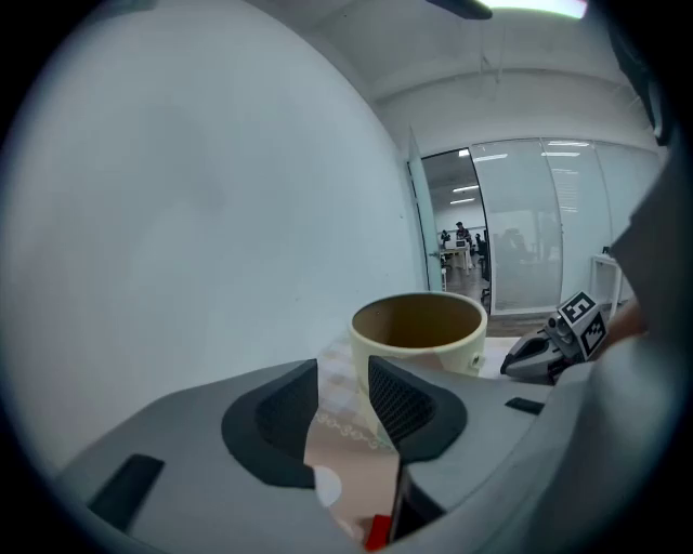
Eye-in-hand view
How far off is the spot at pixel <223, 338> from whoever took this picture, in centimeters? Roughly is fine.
24 cm.
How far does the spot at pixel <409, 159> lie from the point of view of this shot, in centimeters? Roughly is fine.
182 cm.
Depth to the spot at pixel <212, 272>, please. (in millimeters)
241 mm.
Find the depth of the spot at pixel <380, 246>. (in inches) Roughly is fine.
36 in.
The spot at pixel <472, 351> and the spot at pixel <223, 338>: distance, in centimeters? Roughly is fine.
36 cm.
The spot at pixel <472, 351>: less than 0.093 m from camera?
Nope.
